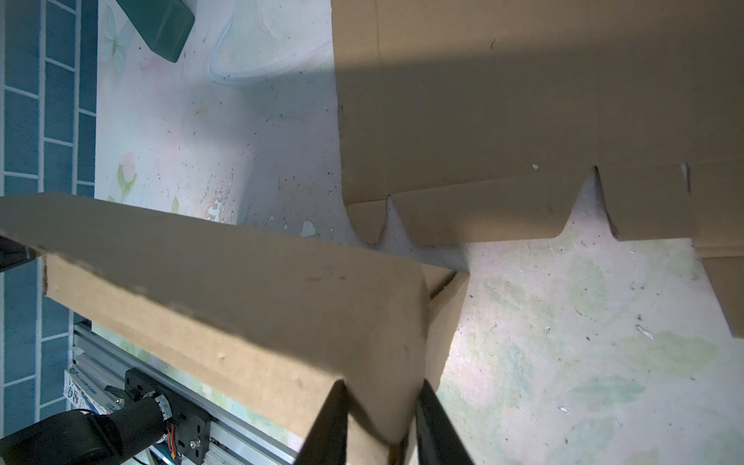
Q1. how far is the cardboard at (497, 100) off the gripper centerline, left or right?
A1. 10.0 cm right

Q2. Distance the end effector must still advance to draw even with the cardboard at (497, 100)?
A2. 17.8 cm

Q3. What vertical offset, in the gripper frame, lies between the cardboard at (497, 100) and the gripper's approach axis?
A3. 8.8 cm up

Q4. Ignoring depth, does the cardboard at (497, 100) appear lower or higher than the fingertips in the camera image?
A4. higher

